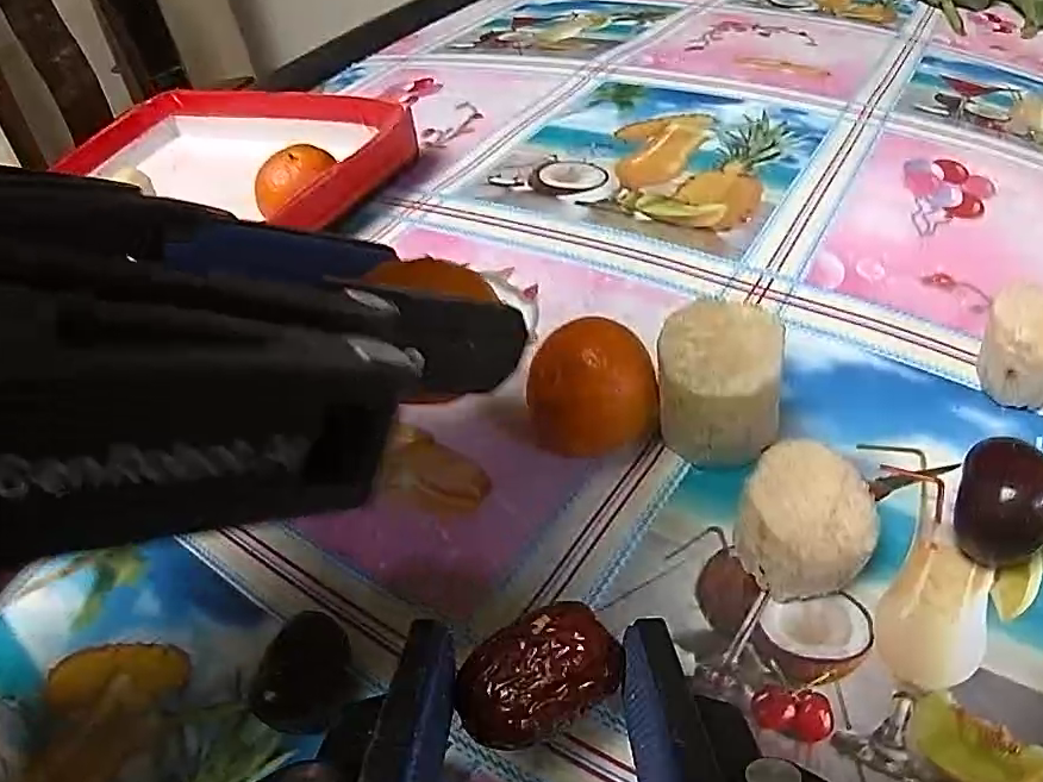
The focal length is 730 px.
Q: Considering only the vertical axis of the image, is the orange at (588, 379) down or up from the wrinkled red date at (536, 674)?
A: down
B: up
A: B
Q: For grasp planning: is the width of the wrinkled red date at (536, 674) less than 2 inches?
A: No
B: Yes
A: B
